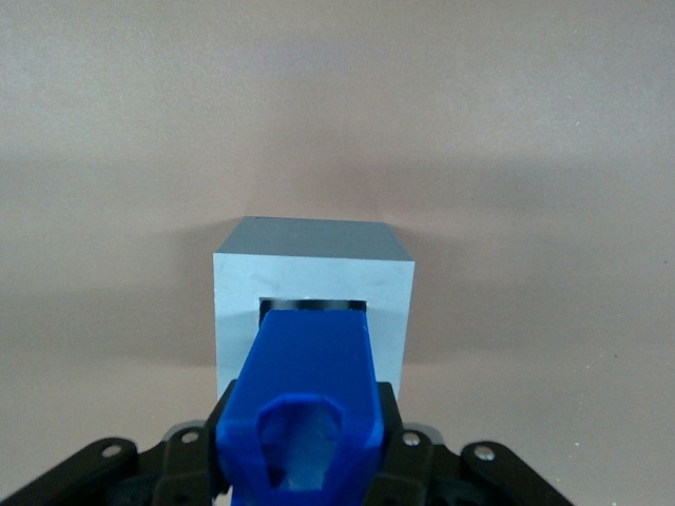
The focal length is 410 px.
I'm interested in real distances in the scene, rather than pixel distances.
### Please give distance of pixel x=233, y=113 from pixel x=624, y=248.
0.273 metres

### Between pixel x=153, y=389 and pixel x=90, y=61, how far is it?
0.211 metres

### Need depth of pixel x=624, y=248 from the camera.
0.278 metres

